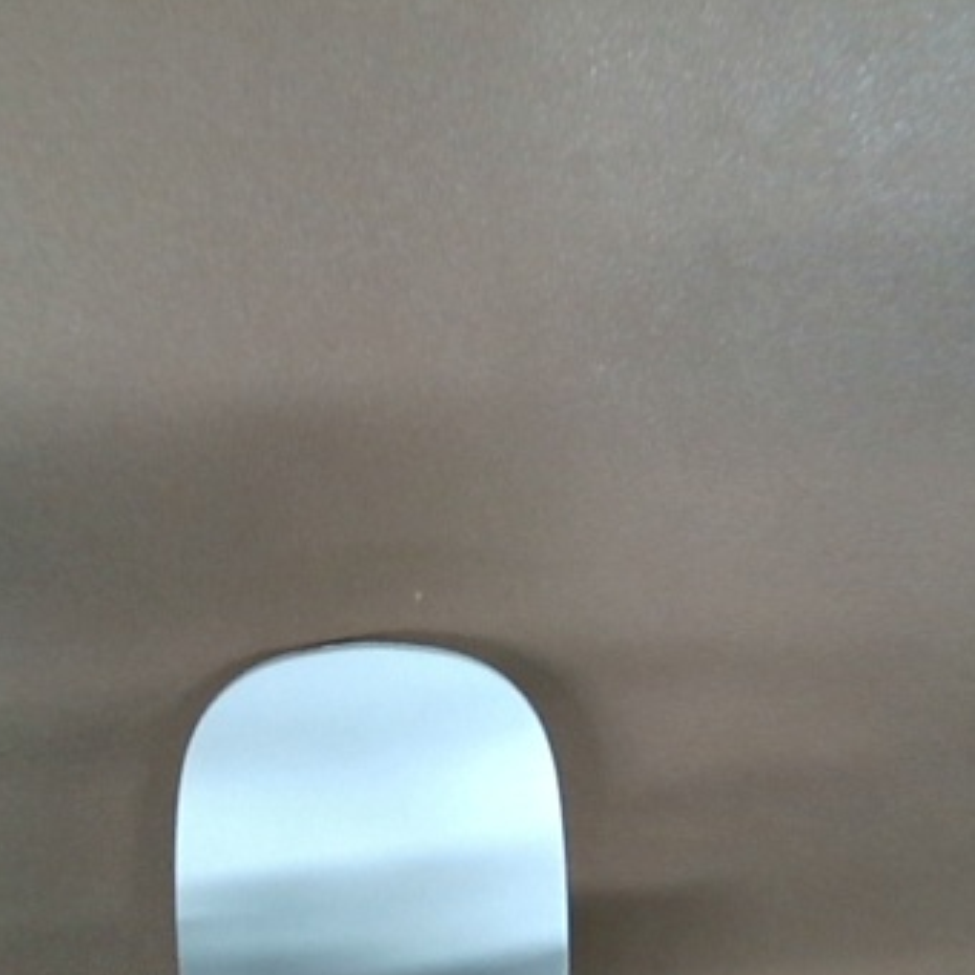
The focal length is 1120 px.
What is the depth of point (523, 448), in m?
0.17
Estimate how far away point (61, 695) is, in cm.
17.2
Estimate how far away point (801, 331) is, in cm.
16.4
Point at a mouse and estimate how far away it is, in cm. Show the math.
Position in the image: (371, 964)
Edge pixels: (179, 959), (569, 959)
Size in the image = 569 - 179 = 390 px
Actual size: about 6.0 cm
Depth = focal length * actual size / size in the image = 1120 * 6.0 / 390 = 17.2 cm
